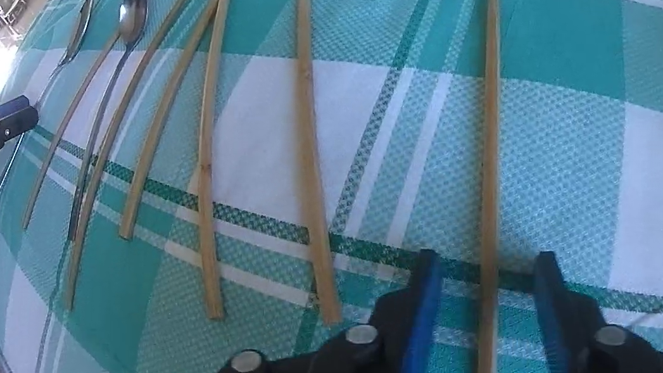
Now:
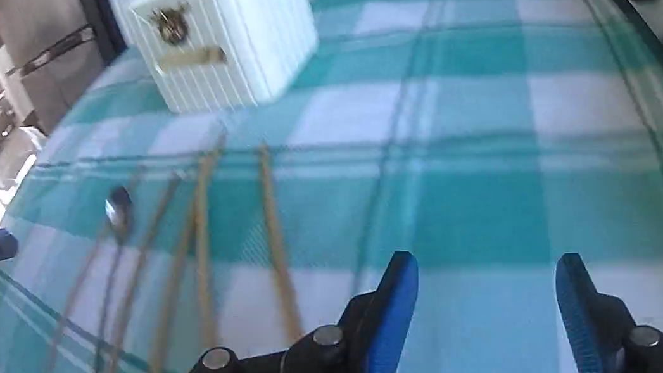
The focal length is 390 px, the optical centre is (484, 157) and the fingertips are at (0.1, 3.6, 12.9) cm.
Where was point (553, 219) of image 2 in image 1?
[629, 53]
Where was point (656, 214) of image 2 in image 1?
out of view
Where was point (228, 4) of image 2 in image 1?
out of view
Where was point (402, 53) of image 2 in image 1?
out of view
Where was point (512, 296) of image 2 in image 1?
[573, 125]
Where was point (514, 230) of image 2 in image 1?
[585, 51]
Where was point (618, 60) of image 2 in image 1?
out of view
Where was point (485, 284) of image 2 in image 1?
[543, 104]
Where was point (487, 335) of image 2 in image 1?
[539, 162]
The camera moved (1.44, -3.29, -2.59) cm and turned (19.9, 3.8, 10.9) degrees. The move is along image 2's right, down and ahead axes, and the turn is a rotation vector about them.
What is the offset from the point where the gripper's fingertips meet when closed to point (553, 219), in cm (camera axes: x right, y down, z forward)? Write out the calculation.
In image 1: (629, 53)
Lens distortion: too large to triangulate
Depth ≈ 20.8 cm
Right of the camera = (x − centre x) × depth ÷ focal length = (553 − 484) × 20.8 ÷ 390 = 3.7 cm
Down from the camera = (y − centre y) × depth ÷ focal length = (219 − 157) × 20.8 ÷ 390 = 3.3 cm
Offset = (right, down, depth) − fingertips = (3.7, 3.3, 20.8) − (0.1, 3.6, 12.9) = (3.6, -0.3, 7.9) cm
Would closing now pinch that exact spot? no
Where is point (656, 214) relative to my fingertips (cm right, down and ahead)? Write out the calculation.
In image 1: out of view, so can't triangulate
Depth ≈ 20.4 cm
Right of the camera ≈ 9.7 cm
Down from the camera ≈ 3.3 cm
Offset = (right, down, depth) − fingertips = (9.7, 3.3, 20.4) − (0.1, 3.6, 12.9) = (9.6, -0.3, 7.5) cm
Would closing now pinch that exact spot? no
